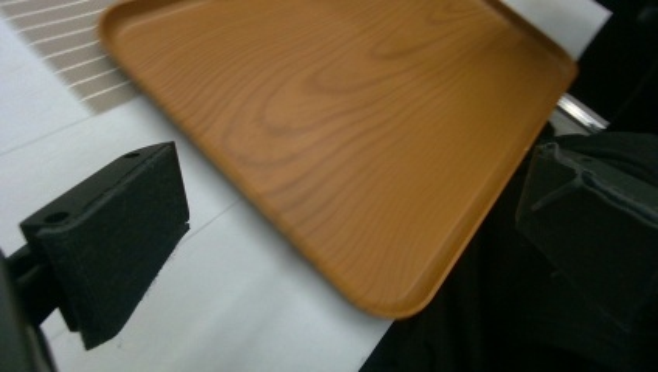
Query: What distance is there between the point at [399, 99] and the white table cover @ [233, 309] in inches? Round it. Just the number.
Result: 8
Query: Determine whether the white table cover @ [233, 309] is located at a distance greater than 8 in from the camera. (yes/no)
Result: no
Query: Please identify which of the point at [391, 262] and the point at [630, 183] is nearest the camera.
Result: point at [630, 183]
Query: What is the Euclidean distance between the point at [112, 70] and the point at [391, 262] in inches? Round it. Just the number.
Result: 8
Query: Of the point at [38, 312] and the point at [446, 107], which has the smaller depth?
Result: point at [38, 312]
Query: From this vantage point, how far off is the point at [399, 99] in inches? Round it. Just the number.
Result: 10
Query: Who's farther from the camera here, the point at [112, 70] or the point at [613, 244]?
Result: point at [112, 70]
